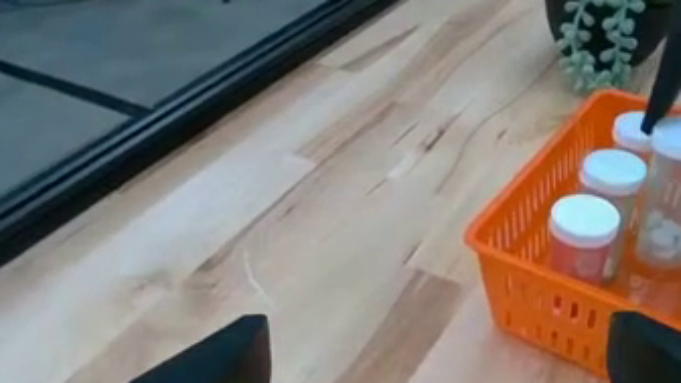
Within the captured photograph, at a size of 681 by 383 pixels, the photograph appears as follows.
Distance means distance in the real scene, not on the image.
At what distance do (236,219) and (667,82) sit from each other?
0.233m

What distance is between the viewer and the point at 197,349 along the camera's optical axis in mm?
92

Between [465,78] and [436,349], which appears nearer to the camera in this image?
[436,349]

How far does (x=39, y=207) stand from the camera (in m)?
0.379

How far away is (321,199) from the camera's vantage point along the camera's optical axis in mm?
385

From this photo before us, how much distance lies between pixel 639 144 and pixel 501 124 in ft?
0.477

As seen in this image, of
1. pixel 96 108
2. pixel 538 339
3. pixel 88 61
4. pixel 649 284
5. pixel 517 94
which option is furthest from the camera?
pixel 88 61

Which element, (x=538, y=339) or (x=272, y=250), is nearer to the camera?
(x=538, y=339)

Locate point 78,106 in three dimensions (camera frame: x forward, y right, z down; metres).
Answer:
(2.435, -0.935, -0.302)

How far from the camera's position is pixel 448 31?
56.7 cm

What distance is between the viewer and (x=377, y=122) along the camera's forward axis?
1.482 feet

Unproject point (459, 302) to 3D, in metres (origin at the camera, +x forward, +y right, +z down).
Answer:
(0.307, 0.057, 0.053)

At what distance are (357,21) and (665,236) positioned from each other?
0.382 metres

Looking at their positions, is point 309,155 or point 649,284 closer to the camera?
point 649,284

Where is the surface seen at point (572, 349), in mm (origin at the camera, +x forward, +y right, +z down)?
(258, 94, 64)

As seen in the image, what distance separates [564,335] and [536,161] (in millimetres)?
85

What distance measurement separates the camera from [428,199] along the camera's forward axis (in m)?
0.375

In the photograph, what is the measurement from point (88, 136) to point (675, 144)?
87.54 inches

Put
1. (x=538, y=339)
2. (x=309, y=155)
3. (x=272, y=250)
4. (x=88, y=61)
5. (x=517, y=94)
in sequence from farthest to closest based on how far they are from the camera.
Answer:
(x=88, y=61), (x=517, y=94), (x=309, y=155), (x=272, y=250), (x=538, y=339)

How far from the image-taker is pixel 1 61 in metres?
2.802

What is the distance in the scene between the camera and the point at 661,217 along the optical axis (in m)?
0.268

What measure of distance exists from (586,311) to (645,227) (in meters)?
0.067

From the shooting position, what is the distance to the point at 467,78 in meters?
0.494
